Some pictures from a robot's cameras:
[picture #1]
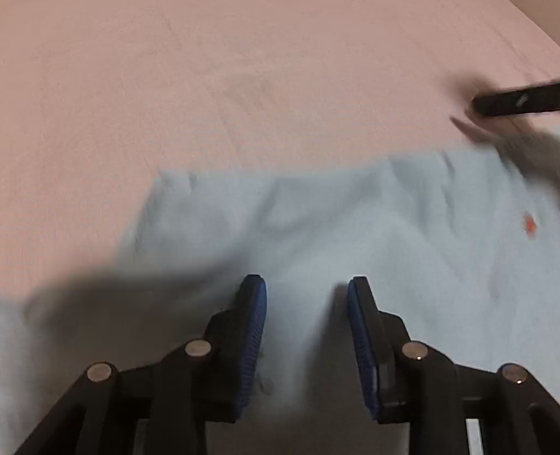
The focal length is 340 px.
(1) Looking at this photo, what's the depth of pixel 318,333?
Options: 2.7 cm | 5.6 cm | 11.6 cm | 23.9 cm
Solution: 11.6 cm
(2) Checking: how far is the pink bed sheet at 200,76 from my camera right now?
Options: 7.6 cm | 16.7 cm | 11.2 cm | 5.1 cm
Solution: 16.7 cm
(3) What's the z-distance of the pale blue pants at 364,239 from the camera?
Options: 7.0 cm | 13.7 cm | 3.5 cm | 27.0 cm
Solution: 13.7 cm
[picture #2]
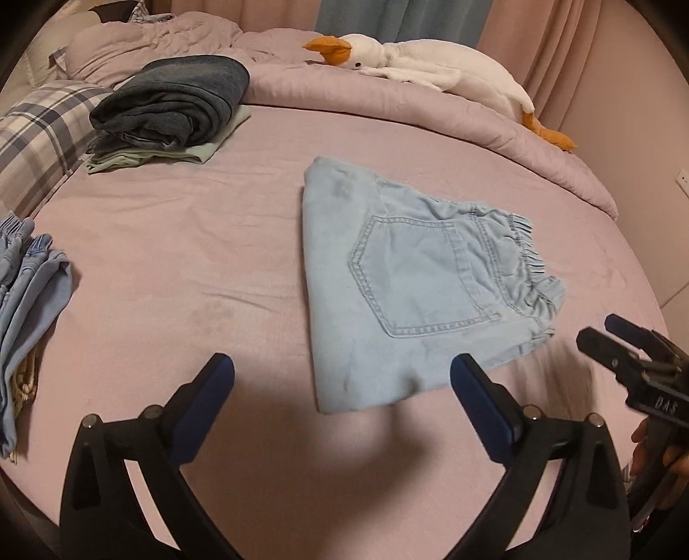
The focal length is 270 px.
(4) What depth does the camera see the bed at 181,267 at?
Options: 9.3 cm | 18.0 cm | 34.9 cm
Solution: 18.0 cm
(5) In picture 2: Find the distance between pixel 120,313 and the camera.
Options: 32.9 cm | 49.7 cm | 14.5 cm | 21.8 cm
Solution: 14.5 cm
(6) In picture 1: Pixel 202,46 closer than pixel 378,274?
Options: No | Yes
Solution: No
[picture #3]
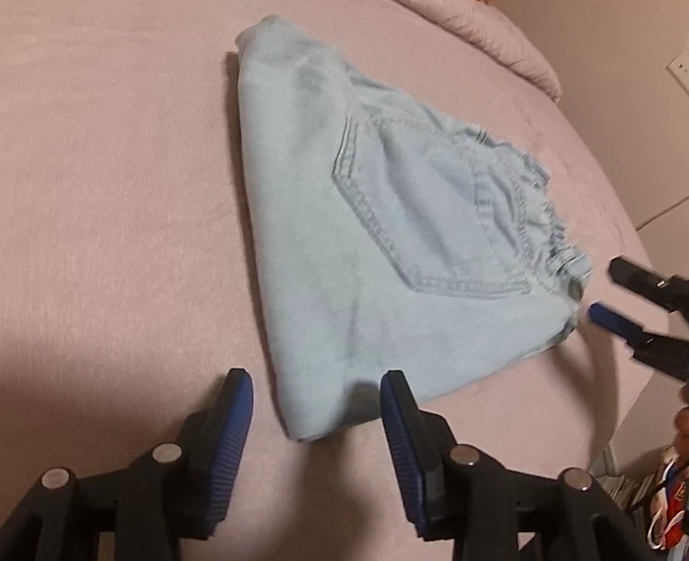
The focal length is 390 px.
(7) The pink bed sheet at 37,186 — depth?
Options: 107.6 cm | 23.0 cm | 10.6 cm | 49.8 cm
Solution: 10.6 cm
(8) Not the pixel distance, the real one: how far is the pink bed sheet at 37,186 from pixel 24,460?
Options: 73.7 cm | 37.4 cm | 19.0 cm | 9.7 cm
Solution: 9.7 cm
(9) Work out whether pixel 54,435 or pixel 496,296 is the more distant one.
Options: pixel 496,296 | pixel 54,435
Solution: pixel 496,296
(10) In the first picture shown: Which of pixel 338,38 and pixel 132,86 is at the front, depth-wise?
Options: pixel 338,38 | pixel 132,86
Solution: pixel 132,86
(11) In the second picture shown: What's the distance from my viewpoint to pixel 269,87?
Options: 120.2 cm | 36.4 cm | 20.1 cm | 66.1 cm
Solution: 36.4 cm
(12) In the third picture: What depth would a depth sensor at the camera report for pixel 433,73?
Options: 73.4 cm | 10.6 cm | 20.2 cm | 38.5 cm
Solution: 38.5 cm
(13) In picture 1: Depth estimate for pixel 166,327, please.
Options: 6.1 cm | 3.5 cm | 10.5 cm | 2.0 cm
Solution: 10.5 cm
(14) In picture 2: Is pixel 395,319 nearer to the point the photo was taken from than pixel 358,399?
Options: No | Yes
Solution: No
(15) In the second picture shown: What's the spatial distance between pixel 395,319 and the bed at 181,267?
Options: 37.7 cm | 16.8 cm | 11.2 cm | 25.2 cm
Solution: 16.8 cm
